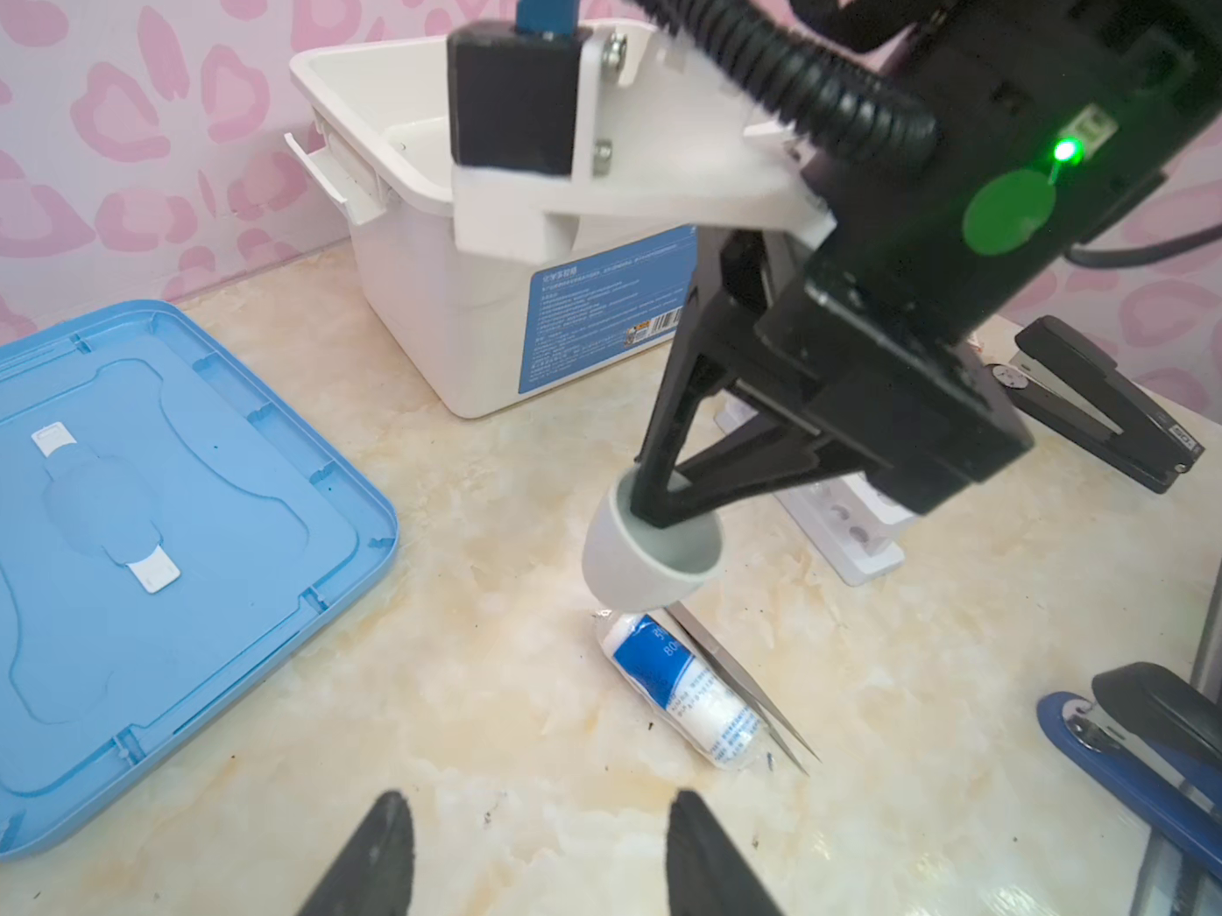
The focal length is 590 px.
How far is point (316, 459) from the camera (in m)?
0.405
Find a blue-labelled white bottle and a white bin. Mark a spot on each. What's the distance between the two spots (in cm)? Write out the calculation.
Blue-labelled white bottle: at (670, 672), depth ≈ 30.3 cm
White bin: at (495, 337), depth ≈ 39.1 cm
Gap across the image ≈ 20.6 cm
Depth gap = 39.1 − 30.3 = 8.8 cm
Distance = √(gap across the image² + depth gap²) = √(20.6² + 8.8²) = 22.4 cm
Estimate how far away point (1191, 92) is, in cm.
10.2
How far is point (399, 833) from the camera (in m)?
0.086
